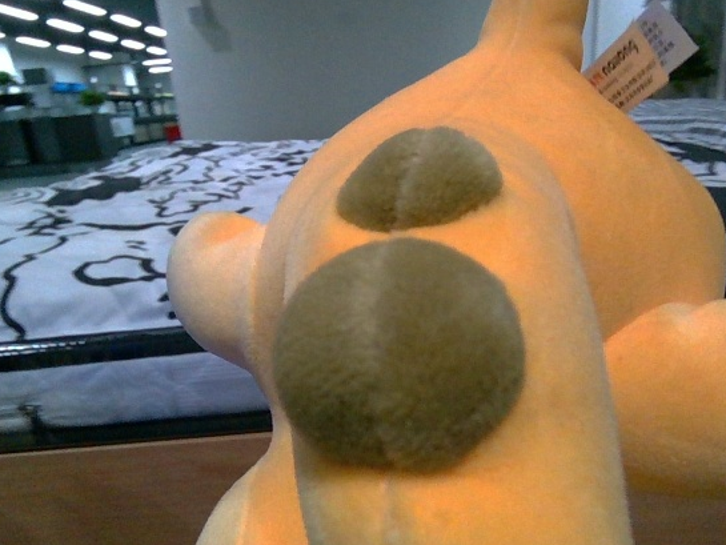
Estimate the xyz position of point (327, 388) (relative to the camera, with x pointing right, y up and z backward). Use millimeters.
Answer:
(-4, -14, -62)

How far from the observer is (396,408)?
6.0 centimetres

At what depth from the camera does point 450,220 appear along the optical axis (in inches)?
2.79

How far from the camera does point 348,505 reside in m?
0.062

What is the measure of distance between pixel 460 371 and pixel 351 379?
13 millimetres

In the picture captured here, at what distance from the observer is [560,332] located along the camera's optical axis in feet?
0.225

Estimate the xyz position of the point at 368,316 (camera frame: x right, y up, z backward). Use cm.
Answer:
(0.1, -0.5, -6.2)

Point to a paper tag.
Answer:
[637,56]

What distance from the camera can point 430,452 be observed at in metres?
0.061

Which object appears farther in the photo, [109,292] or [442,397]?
[109,292]

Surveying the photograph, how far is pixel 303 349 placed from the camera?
6.5 centimetres

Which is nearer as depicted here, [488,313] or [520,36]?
[488,313]

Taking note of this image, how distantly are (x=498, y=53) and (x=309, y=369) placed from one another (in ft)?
0.403

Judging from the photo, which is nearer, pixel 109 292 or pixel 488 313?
pixel 488 313

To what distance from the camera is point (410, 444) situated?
0.060 metres

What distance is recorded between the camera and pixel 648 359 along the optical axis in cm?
10.2

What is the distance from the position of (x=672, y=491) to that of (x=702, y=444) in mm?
14

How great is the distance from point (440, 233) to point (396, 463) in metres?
0.029
